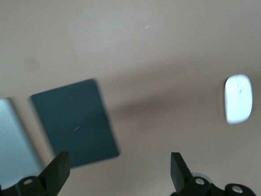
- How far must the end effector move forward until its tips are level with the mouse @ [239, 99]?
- 24.2 cm.
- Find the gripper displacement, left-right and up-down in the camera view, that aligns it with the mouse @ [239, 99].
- Right by 26.4 cm / up by 2.1 cm.
